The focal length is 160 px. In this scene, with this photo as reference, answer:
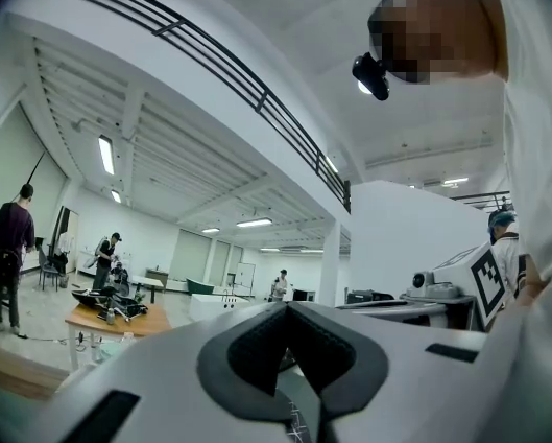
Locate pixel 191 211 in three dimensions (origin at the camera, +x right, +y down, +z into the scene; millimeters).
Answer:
(-2555, -308, 4490)

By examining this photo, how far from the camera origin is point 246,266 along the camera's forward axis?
6.10 meters

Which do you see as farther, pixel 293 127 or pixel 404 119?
pixel 404 119

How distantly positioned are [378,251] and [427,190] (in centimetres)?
613.2

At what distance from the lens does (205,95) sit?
3.773 feet

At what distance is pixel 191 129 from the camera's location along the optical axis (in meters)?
1.66

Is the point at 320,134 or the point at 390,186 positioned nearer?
the point at 390,186

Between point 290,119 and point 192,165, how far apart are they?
1868 millimetres

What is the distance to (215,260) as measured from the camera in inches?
239.04

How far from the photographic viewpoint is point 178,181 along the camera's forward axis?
293.8 cm

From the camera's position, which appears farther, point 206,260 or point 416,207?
point 206,260

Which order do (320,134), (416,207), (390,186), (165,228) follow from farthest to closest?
(165,228), (320,134), (390,186), (416,207)

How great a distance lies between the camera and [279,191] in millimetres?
2847

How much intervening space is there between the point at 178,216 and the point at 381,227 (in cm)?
648.4

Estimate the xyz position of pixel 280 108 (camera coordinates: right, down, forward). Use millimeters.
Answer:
(52, -1927, 2359)

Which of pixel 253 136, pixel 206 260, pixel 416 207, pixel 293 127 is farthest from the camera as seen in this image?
pixel 206 260

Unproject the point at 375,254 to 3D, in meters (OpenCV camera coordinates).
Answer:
(2.192, 0.726, 3.081)

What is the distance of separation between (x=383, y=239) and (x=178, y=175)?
4455mm

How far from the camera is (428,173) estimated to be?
510.0 cm

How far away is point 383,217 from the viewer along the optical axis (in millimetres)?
3235

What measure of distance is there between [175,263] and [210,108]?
616.7 cm

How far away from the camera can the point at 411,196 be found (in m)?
2.98

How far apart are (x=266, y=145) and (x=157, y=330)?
2.23 m
